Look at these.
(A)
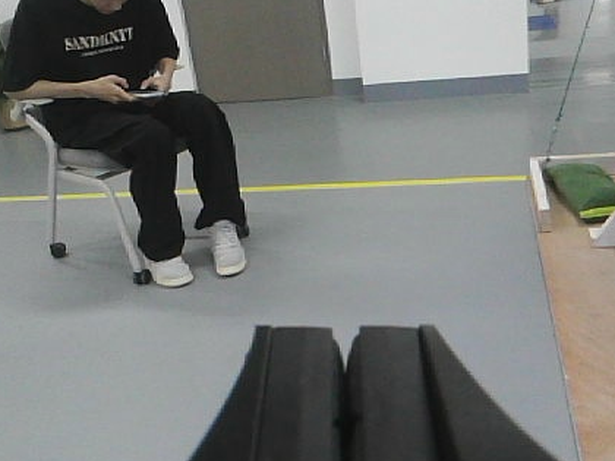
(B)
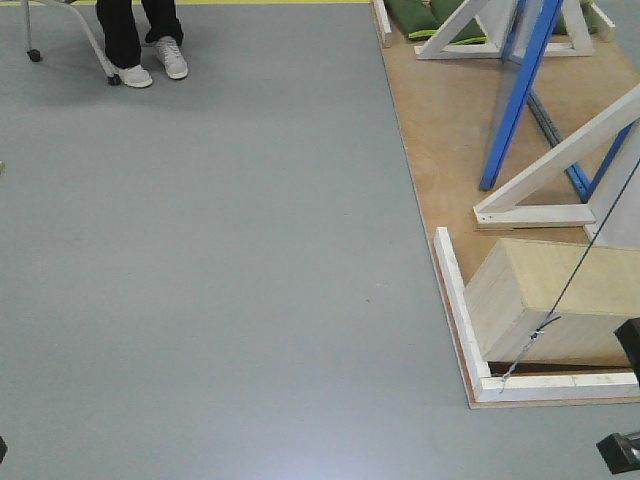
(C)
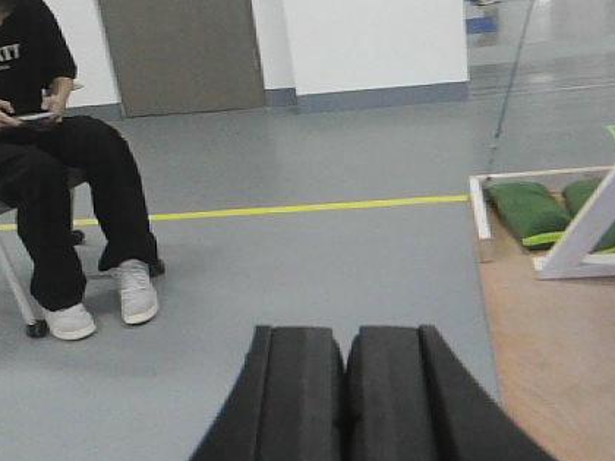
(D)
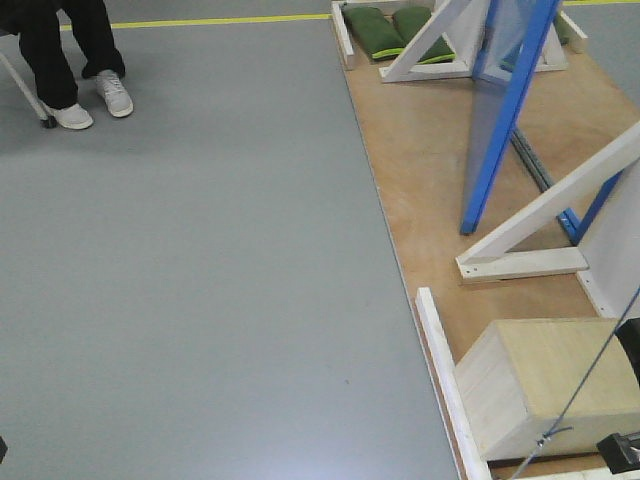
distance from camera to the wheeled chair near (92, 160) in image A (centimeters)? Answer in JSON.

{"result_cm": 232}

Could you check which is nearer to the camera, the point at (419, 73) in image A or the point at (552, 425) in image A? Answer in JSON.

{"result": "point at (552, 425) in image A"}

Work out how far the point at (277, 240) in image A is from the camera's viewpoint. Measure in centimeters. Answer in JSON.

{"result_cm": 259}

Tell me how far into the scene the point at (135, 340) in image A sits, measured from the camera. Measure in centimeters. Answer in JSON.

{"result_cm": 208}

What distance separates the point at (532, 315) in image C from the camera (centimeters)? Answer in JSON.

{"result_cm": 186}

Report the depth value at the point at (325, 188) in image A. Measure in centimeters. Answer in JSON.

{"result_cm": 304}

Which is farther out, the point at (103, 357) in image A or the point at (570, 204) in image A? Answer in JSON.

{"result": "point at (570, 204) in image A"}

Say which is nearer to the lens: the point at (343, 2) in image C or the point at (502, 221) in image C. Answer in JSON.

{"result": "point at (502, 221) in image C"}

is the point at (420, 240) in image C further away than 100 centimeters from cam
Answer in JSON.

{"result": true}

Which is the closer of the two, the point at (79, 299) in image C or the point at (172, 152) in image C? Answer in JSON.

{"result": "point at (79, 299) in image C"}

